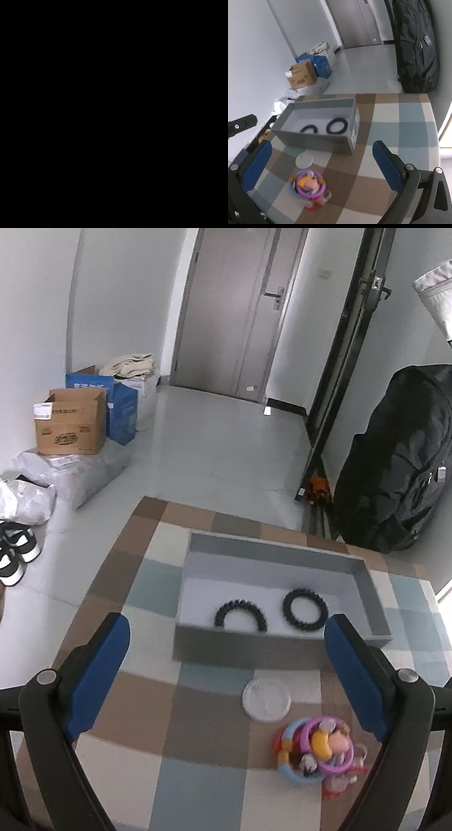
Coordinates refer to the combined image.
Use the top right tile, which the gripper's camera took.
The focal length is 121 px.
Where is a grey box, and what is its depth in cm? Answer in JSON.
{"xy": [344, 143], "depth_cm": 19.0}
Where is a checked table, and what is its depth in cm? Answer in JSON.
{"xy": [397, 122], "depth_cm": 21.9}
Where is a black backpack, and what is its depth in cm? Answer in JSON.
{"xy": [415, 44], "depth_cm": 26.5}
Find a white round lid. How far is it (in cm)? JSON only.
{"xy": [304, 160], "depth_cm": 23.5}
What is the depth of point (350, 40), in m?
2.216
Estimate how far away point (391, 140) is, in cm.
19.7
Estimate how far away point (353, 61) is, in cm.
168.0
